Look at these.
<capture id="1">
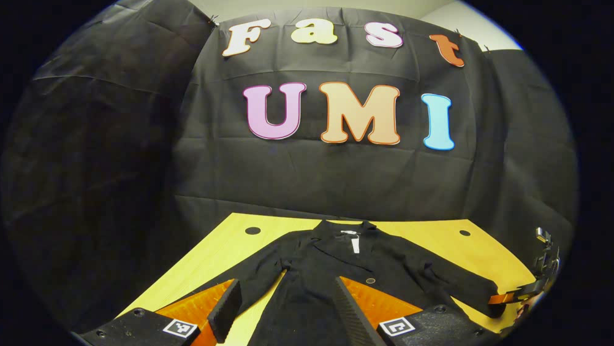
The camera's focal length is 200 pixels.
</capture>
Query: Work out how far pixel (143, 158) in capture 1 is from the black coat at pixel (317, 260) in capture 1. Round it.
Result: 75 centimetres.
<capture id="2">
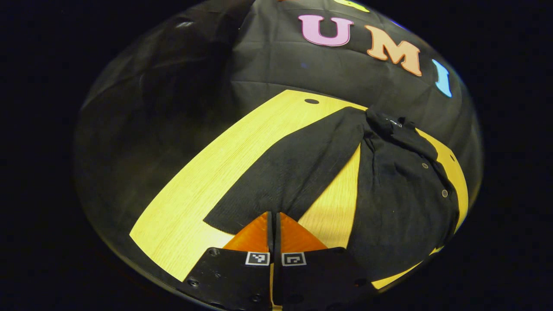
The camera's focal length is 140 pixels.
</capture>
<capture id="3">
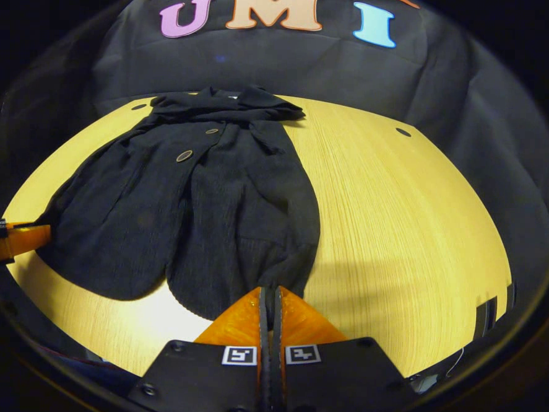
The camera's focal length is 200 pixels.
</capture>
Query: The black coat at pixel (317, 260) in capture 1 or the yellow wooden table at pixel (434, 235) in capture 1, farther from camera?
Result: The yellow wooden table.
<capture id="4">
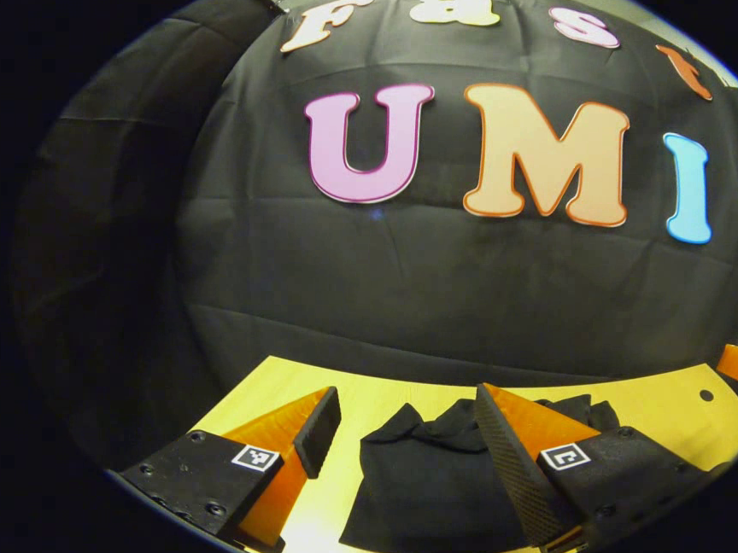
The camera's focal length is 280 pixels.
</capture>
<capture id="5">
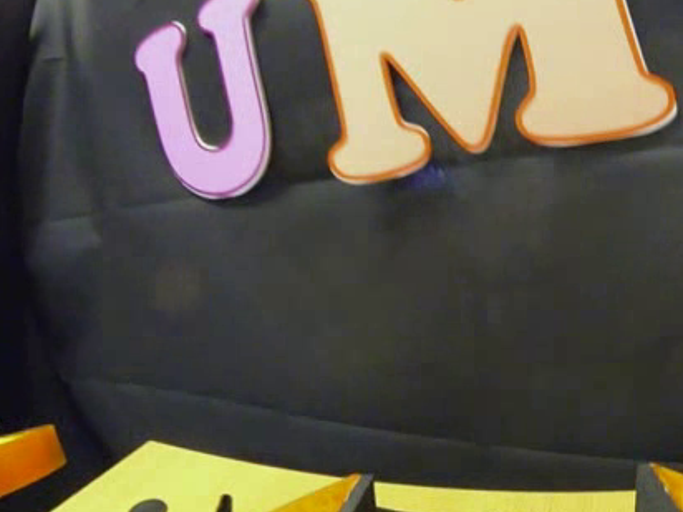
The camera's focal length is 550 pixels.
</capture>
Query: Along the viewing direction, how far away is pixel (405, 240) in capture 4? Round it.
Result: 49 centimetres.
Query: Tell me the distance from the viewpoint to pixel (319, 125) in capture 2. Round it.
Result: 27 centimetres.
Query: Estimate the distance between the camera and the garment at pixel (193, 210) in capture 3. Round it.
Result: 17 centimetres.
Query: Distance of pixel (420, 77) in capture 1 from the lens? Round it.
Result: 67 centimetres.
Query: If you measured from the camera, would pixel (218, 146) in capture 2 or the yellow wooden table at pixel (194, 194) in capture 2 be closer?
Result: The yellow wooden table at pixel (194, 194) in capture 2.
